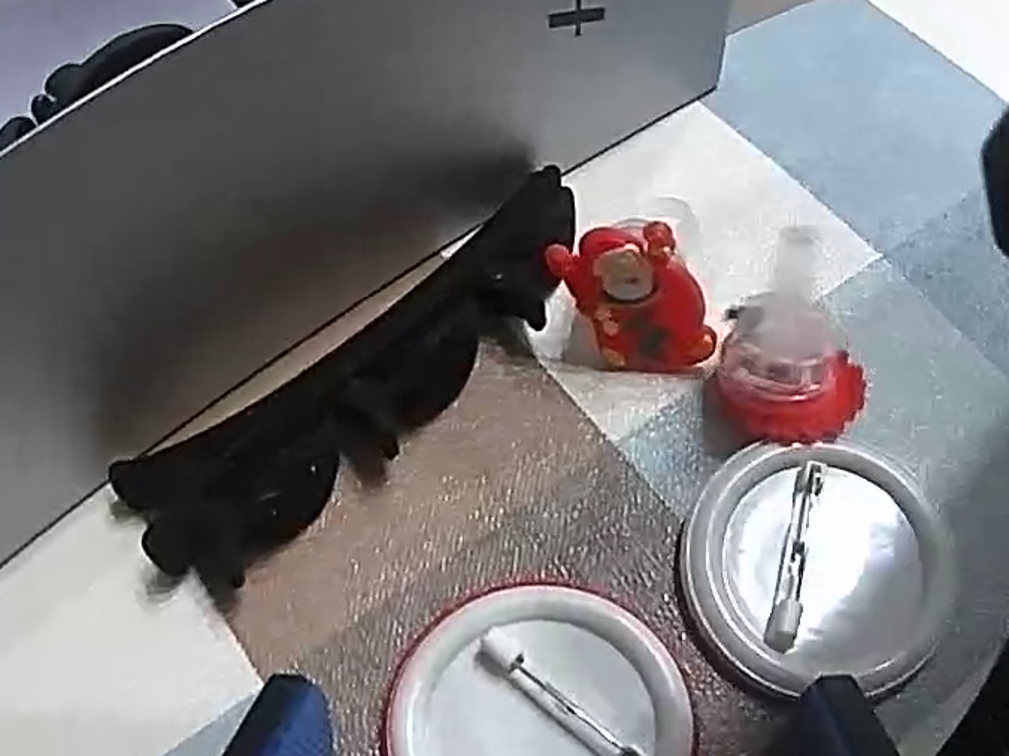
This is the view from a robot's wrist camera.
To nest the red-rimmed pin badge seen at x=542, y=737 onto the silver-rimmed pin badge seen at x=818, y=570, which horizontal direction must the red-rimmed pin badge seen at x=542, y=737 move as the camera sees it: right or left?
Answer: Right.
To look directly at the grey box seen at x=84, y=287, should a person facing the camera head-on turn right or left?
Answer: Right.
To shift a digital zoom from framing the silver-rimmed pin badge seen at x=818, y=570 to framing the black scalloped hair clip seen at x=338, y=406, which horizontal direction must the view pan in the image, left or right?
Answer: Left.
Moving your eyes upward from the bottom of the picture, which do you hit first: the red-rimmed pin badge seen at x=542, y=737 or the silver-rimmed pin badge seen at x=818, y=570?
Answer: The red-rimmed pin badge.
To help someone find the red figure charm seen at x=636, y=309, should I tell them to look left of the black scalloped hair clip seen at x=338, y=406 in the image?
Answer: No.
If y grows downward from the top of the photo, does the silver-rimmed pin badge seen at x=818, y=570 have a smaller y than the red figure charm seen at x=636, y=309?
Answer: No.
